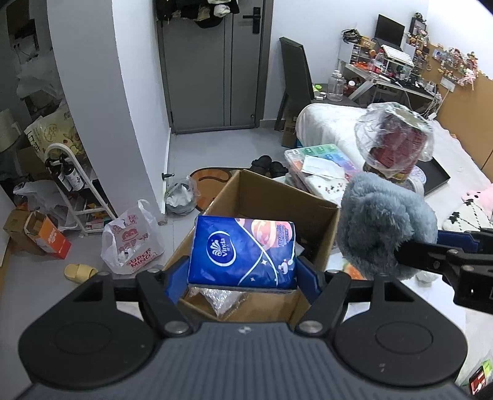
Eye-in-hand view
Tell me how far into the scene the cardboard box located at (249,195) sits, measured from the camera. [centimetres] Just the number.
36

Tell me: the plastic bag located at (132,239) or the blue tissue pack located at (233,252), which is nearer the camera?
blue tissue pack

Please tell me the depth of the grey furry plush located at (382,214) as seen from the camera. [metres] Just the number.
0.14

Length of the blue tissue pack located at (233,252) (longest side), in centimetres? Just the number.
7

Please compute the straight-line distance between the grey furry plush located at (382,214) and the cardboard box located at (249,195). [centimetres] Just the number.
24

